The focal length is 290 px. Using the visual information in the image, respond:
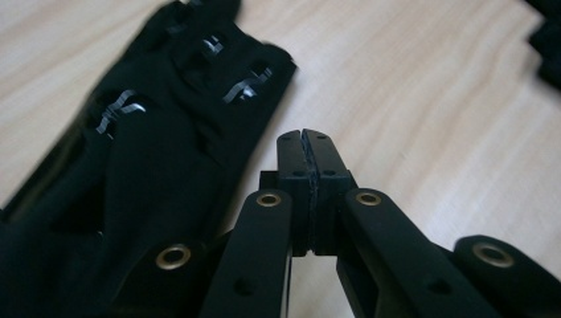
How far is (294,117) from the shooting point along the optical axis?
0.513 feet

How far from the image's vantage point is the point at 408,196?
14.0cm

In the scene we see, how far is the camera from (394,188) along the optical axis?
5.58 inches

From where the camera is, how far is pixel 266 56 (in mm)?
167

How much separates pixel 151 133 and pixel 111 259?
61 mm

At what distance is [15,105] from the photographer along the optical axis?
0.524ft

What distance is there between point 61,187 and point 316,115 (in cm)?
12.8

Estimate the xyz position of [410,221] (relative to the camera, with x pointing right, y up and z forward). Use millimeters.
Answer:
(30, -15, 67)

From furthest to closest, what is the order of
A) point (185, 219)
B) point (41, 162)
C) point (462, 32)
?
1. point (462, 32)
2. point (41, 162)
3. point (185, 219)

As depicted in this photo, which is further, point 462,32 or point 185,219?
point 462,32

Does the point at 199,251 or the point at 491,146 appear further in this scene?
the point at 491,146

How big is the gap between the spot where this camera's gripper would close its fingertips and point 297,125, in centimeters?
4.7

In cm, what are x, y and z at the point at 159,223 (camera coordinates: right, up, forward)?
(-5.3, -2.8, 12.5)

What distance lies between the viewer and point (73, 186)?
13.1 centimetres

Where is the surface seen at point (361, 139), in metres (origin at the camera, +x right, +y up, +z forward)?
(0.043, 0.010, 0.151)

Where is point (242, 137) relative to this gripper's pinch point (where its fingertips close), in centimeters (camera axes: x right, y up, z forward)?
(-2.9, 1.3, 3.5)

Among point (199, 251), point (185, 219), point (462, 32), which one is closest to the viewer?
point (199, 251)

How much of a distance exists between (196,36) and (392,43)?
0.119 meters

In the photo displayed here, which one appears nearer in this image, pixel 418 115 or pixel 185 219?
pixel 185 219

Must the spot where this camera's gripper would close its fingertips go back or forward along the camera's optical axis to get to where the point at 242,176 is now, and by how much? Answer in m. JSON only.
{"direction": "forward", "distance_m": 0.028}

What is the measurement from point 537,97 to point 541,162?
0.130ft

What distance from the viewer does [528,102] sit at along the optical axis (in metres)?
0.158

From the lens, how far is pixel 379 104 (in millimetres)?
159

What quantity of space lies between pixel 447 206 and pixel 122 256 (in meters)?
0.149

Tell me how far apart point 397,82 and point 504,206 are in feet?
0.271

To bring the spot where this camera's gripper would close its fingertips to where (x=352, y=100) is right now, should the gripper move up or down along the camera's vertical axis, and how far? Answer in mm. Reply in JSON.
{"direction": "up", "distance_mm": 35}

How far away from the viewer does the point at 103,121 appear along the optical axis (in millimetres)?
148
